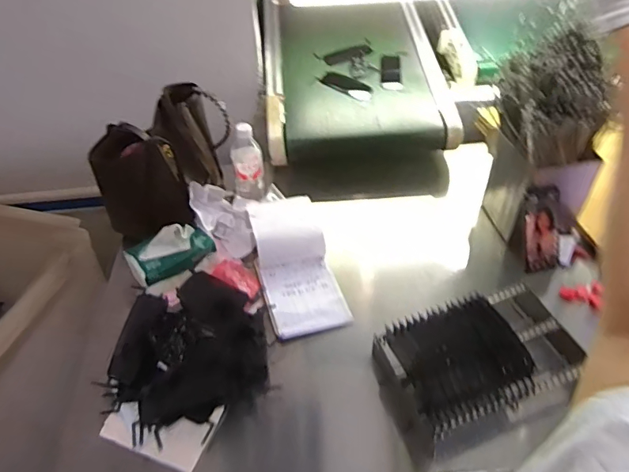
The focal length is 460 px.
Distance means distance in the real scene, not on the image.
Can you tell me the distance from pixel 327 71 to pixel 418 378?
91.9cm

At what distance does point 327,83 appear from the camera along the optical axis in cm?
129.0

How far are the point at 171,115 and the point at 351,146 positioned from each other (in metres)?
0.44

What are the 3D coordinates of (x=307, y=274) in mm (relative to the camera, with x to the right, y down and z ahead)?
(-14, 80, 958)

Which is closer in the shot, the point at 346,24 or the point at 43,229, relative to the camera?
the point at 346,24

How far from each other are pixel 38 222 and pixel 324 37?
116.9cm

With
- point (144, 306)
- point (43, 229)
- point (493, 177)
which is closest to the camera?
point (144, 306)

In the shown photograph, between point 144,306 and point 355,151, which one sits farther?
point 355,151

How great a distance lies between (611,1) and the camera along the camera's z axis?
29.6 cm

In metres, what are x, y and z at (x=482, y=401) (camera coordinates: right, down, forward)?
(0.252, 0.249, 0.683)

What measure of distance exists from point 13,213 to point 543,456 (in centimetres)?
177.3

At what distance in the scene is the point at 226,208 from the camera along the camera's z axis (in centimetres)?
109.3

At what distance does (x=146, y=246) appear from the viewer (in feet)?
3.02

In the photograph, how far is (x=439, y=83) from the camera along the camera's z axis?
4.163ft

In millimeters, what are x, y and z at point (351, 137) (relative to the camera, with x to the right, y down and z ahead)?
(95, -249, 1157)

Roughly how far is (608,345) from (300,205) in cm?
80.8

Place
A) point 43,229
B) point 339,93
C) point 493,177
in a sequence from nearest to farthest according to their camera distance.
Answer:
point 493,177, point 339,93, point 43,229

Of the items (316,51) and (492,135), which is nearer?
(492,135)

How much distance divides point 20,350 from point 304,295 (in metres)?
0.65

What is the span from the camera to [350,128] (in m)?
1.17

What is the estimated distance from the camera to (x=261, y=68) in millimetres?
1308

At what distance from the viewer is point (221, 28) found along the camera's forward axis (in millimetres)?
1798

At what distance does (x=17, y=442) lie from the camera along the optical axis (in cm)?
103.1
